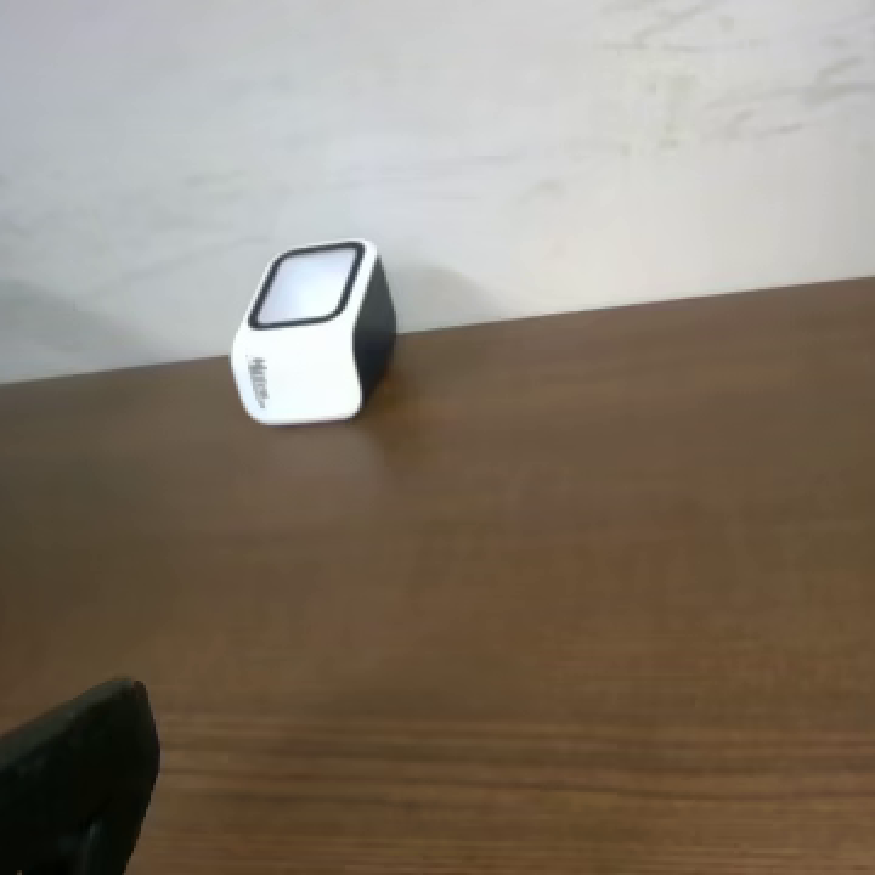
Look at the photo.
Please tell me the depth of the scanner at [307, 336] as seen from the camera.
518 mm
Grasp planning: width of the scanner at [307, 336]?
112 mm
